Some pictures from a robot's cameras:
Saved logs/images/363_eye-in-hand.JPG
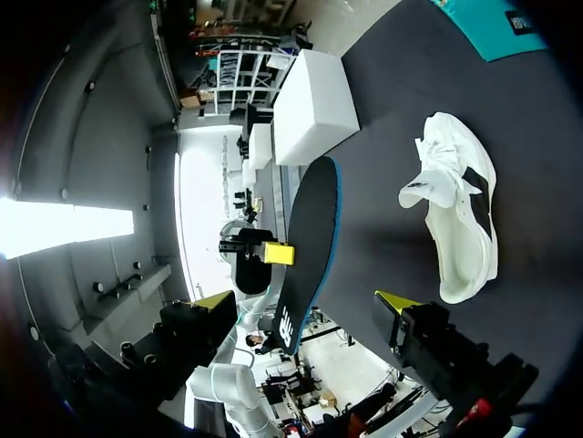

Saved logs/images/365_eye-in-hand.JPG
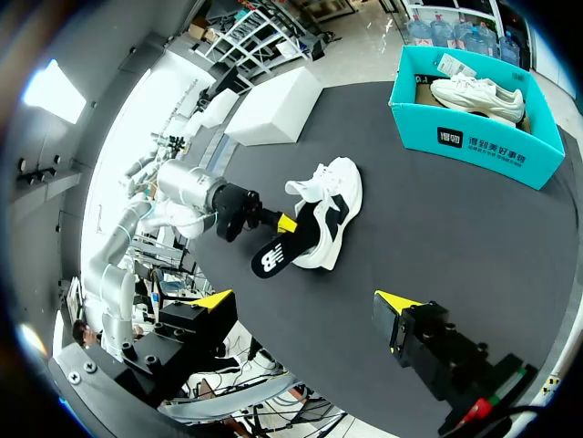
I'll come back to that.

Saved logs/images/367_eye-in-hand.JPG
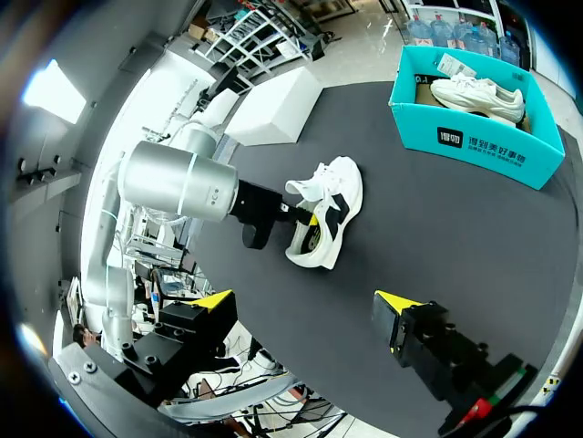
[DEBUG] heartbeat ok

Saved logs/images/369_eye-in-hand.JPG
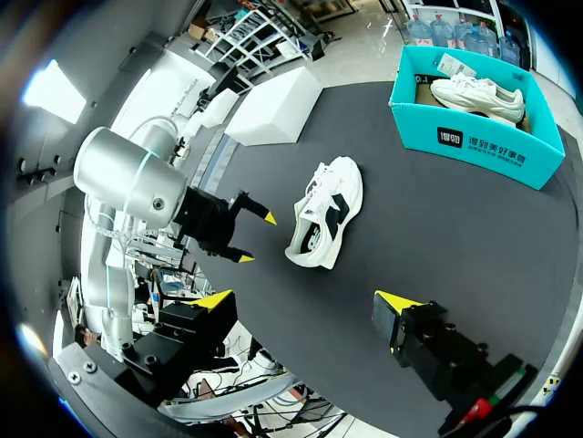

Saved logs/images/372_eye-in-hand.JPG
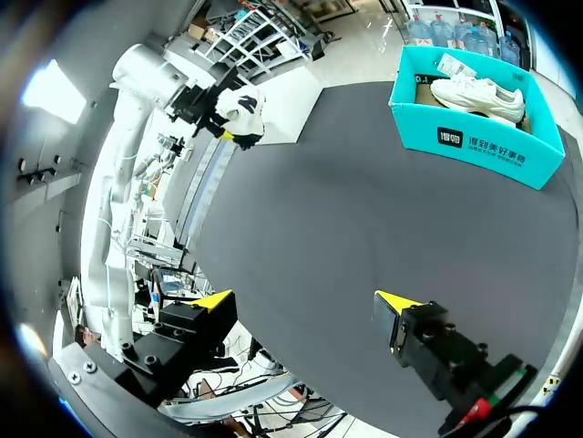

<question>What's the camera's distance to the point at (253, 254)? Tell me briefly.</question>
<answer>Depth: 64 centimetres.</answer>
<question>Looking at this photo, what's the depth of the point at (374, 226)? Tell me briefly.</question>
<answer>Roughly 42 centimetres.</answer>
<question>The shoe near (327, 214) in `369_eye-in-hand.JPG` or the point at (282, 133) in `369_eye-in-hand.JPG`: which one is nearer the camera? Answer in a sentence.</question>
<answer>It's the shoe near (327, 214) in `369_eye-in-hand.JPG`.</answer>
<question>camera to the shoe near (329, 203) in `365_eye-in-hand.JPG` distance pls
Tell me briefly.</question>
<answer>Approximately 41 centimetres.</answer>
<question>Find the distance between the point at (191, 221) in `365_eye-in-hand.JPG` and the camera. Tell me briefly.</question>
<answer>41 centimetres, roughly.</answer>
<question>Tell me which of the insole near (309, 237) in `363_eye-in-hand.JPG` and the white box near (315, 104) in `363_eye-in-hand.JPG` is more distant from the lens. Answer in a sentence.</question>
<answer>It's the white box.</answer>
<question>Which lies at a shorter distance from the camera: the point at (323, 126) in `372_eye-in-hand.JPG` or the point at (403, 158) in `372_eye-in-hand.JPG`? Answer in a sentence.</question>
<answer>That would be the point at (403, 158) in `372_eye-in-hand.JPG`.</answer>
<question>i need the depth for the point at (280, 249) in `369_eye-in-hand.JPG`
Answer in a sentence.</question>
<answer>That's 57 centimetres.</answer>
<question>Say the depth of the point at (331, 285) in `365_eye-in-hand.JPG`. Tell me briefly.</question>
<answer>About 44 centimetres from the camera.</answer>
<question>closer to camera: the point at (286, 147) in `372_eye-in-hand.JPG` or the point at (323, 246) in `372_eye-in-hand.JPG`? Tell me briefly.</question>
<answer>The point at (323, 246) in `372_eye-in-hand.JPG`, by the look of it.</answer>
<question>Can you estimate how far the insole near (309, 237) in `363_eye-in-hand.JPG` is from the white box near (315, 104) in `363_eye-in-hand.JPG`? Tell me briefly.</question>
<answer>Around 38 centimetres, point to point.</answer>
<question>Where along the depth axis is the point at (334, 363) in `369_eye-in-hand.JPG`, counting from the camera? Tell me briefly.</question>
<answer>37 centimetres, roughly.</answer>
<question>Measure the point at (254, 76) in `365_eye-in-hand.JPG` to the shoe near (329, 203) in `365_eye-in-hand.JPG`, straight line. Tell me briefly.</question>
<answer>Looks like 498 centimetres.</answer>
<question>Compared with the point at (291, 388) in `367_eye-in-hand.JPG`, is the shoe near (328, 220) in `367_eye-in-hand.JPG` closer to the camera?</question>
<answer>Yes.</answer>
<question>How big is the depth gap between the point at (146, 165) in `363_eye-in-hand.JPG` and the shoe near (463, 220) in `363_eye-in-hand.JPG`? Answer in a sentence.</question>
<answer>I'd say 322 centimetres.</answer>
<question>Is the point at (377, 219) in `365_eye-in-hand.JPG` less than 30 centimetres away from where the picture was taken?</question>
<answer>No.</answer>
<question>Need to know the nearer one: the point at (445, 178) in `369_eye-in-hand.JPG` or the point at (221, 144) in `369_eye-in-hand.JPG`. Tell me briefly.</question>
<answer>Should be the point at (445, 178) in `369_eye-in-hand.JPG`.</answer>
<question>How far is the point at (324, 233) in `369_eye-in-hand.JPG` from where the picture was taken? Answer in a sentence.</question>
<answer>The camera is 40 centimetres from the point at (324, 233) in `369_eye-in-hand.JPG`.</answer>
